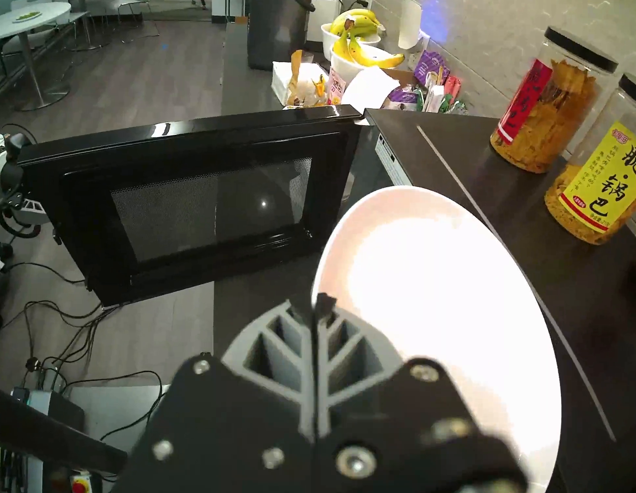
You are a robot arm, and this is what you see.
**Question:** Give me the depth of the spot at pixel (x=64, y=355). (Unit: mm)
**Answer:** 1177 millimeters.

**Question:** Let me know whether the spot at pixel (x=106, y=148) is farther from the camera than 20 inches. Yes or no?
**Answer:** No.

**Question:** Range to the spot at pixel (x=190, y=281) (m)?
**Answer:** 0.537 meters.

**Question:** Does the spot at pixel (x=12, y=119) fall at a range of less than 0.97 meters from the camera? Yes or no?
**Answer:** No.

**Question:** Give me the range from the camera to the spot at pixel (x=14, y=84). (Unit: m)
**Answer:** 2.453 meters.

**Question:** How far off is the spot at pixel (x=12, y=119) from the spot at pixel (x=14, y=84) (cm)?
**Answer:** 82.4 centimeters.

